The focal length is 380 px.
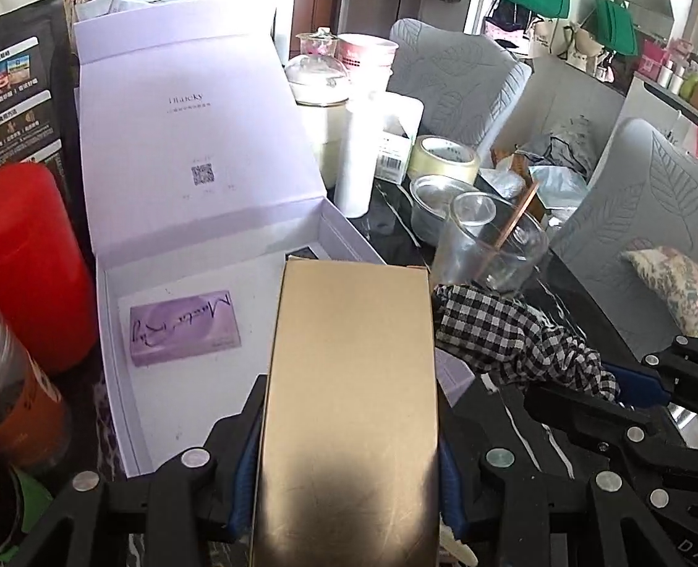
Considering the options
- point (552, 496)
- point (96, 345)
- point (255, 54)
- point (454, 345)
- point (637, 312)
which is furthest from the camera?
point (637, 312)

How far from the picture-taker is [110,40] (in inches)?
10.75

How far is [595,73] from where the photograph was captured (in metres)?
1.724

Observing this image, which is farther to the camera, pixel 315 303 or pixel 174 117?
pixel 174 117

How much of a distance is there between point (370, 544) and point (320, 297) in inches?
2.60

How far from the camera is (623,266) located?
0.470m

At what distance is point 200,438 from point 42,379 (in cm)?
12.0

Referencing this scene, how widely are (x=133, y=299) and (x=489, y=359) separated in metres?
0.302

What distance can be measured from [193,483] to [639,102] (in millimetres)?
1884

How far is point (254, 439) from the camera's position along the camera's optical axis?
84mm

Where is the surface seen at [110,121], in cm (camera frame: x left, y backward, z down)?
(22.4, -28.2, -15.3)

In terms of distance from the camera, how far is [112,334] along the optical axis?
0.241 m

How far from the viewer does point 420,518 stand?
76 millimetres

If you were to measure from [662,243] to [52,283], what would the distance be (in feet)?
2.403

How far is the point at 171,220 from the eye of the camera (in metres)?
0.294

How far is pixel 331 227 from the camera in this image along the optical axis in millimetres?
357

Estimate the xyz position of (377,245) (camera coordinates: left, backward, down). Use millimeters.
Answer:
(-31, -410, -42)

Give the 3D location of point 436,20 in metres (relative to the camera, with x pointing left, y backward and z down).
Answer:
(-0.530, -1.830, -1.573)

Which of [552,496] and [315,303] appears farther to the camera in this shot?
[315,303]

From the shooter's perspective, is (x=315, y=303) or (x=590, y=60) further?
(x=590, y=60)

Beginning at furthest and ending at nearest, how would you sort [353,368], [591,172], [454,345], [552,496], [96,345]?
1. [591,172]
2. [96,345]
3. [454,345]
4. [353,368]
5. [552,496]

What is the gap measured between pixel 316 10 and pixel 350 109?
12.042 ft

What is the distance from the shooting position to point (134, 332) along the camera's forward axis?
26.4 centimetres
